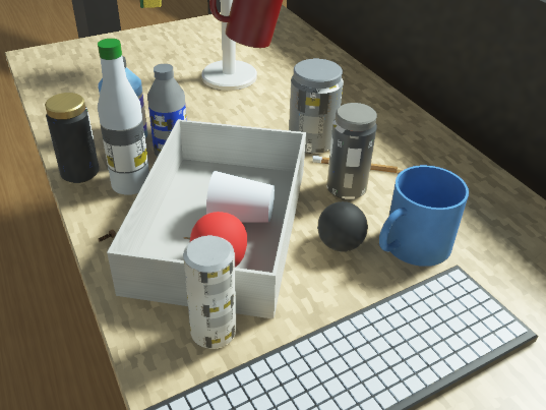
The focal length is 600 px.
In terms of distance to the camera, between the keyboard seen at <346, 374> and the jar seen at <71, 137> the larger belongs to the jar.
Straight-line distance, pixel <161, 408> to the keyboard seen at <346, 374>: 19.7 centimetres.
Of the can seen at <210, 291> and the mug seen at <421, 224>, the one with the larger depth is the mug.
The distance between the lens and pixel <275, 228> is 84.6 centimetres.
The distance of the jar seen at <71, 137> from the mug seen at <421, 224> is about 50.3 centimetres.
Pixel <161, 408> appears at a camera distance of 61.1 centimetres.
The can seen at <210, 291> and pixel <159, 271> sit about 10.8 centimetres from each other.
